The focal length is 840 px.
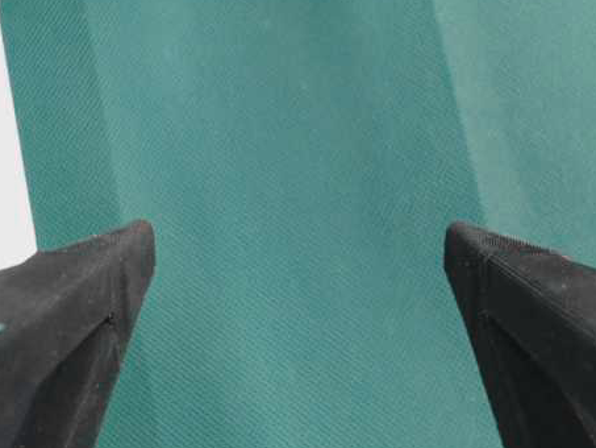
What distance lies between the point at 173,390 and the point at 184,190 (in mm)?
59

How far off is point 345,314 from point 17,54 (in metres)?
0.130

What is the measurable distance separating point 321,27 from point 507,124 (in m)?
0.063

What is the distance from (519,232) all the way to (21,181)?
0.454 feet

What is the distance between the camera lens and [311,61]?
10.00 inches

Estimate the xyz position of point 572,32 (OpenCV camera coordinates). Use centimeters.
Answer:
(8.2, -5.7, 25.0)

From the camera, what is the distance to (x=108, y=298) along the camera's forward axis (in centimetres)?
13.9

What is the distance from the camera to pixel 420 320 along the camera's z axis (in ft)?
0.788

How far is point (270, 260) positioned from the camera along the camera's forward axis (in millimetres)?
246

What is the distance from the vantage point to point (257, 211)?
24.8 centimetres

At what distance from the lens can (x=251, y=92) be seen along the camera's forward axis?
0.254 m

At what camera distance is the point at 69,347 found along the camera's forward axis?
0.124m

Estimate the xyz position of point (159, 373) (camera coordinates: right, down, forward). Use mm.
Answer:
(-40, 43, 243)

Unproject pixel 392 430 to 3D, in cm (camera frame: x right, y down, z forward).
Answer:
(2.6, 5.8, 23.6)

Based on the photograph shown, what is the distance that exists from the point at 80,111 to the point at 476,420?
148mm

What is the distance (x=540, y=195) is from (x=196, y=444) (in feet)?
0.399

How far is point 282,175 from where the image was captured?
0.249 metres

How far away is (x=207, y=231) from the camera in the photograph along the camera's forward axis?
248 mm
